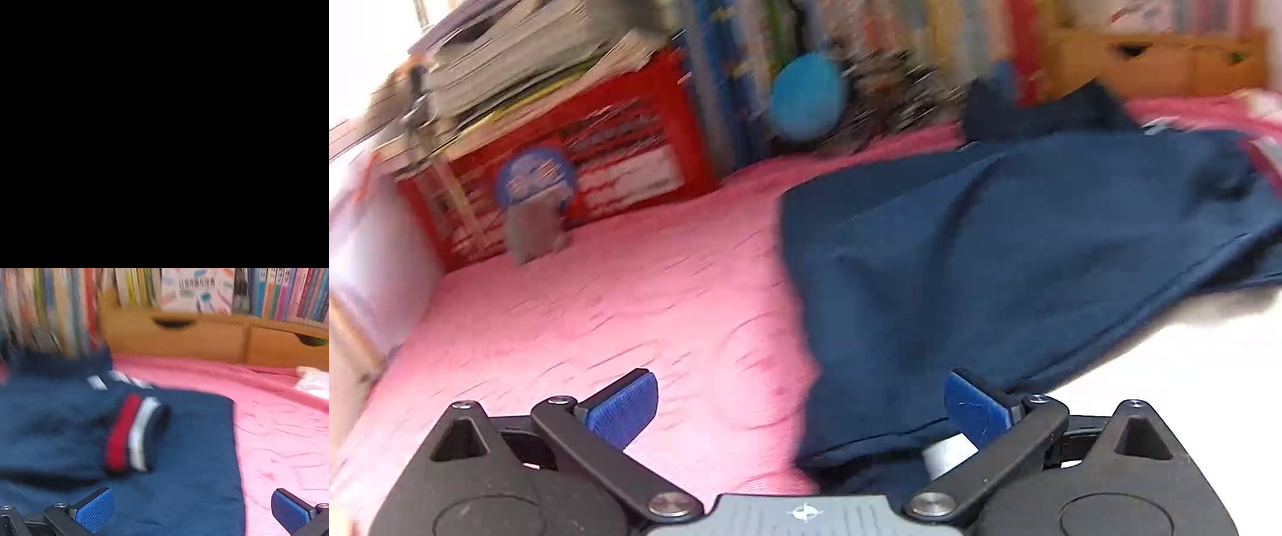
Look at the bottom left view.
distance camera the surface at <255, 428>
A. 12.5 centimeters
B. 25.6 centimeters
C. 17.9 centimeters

B. 25.6 centimeters

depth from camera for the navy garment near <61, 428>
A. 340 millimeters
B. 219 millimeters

B. 219 millimeters

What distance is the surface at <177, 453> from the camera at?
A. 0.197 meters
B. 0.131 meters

A. 0.197 meters

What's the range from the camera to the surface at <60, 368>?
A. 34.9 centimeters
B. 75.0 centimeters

A. 34.9 centimeters

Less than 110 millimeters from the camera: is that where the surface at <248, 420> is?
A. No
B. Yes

A. No

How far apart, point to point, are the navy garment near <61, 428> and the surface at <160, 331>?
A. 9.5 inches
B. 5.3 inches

A. 9.5 inches

